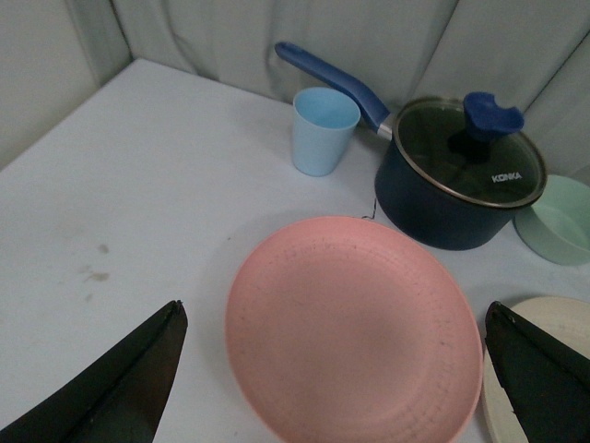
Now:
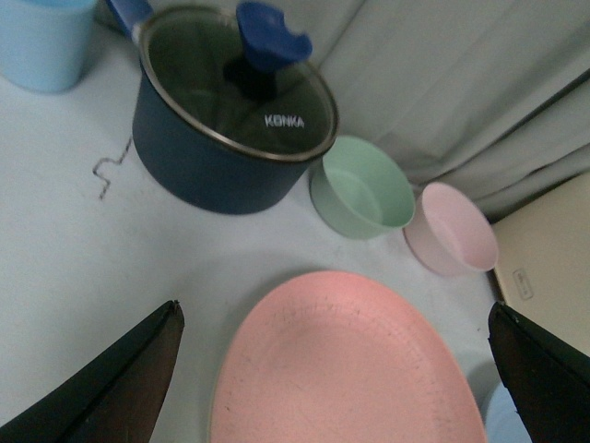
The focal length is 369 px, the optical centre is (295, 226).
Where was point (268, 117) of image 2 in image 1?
[491, 175]
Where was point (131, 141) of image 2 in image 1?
[376, 201]
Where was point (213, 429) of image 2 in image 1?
[485, 406]
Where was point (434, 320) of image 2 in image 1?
out of view
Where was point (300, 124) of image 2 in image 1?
[516, 176]
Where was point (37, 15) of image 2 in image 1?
[331, 133]
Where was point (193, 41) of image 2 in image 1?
[423, 128]
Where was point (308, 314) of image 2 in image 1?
hidden
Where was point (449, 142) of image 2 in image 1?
out of view
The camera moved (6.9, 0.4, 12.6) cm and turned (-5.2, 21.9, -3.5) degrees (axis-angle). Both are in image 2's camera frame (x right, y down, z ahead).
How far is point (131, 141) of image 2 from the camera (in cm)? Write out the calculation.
Match in image 1: (376, 201)
Lens distortion: small
With the camera's turn undone = (376, 201) rotated by (5.2, -21.9, 3.5) degrees = (236, 168)
Disparity in x = 236 - 131 = 105 px
Pixels from centre = 236 - 295 = -59 px
Depth = (focal length × move right - pixels from centre × move ahead) / disparity = (369 × 6.9 - (-59) × 12.6) / 105 = (2546.1 - (-743.4)) / 105 = 3289.5 / 105 = 31.3 cm
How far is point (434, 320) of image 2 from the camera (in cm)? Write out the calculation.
Match in image 1: out of view, so can't triangulate
Depth ≈ 38.6 cm
